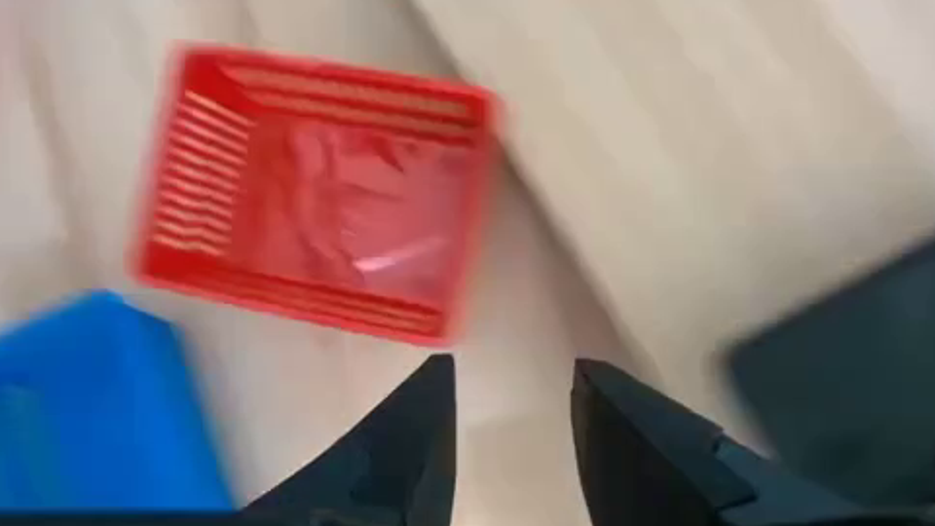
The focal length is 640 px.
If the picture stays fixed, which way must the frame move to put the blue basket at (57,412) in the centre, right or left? left
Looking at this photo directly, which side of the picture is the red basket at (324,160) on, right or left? left
